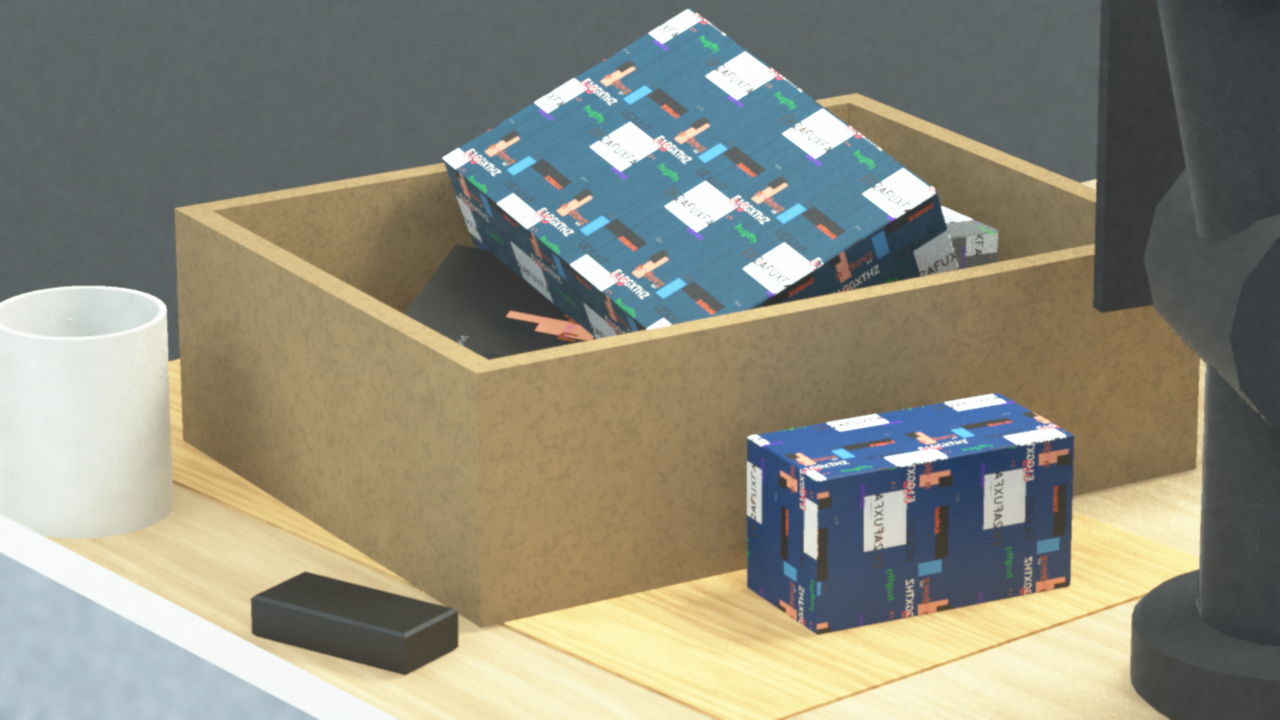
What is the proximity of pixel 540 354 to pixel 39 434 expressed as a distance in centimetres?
26.6

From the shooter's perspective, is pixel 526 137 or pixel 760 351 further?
pixel 526 137

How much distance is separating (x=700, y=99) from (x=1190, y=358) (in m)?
0.271

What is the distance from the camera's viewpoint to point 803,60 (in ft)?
22.117

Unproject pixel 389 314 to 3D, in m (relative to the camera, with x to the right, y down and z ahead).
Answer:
(-0.114, -0.021, 2.263)

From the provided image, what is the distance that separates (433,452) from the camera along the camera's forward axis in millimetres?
2231

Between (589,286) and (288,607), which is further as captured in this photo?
(589,286)

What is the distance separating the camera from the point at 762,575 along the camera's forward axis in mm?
2248

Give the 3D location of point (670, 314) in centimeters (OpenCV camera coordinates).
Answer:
(1.4, -2.1, 231.3)

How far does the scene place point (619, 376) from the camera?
222.2 cm

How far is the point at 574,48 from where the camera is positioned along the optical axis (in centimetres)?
680.7

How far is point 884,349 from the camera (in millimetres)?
2296

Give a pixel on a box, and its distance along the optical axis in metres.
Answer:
[909, 512], 2.212 metres

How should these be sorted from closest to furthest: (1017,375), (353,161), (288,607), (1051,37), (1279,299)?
(1279,299) < (288,607) < (1017,375) < (353,161) < (1051,37)

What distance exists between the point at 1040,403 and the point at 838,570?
195mm

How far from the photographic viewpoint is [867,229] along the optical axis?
7.621ft

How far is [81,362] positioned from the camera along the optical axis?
2309mm

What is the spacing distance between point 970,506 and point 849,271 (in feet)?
0.504
